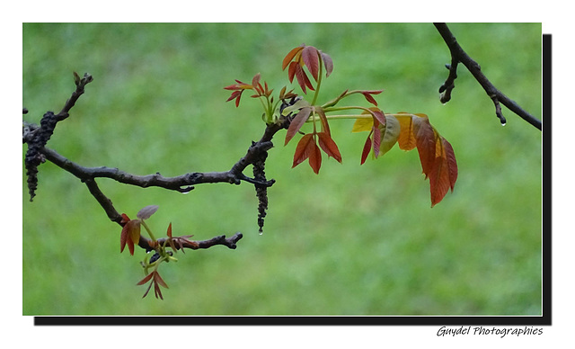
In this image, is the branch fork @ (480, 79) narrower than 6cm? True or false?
True
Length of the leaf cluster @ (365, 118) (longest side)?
Approx. 16.3cm
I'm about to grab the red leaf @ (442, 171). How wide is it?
Approx. 1.8cm
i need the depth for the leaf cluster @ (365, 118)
Approx. 68.5cm
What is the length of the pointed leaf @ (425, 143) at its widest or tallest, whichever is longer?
Approx. 4.0cm
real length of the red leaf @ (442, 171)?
Approx. 4.4cm
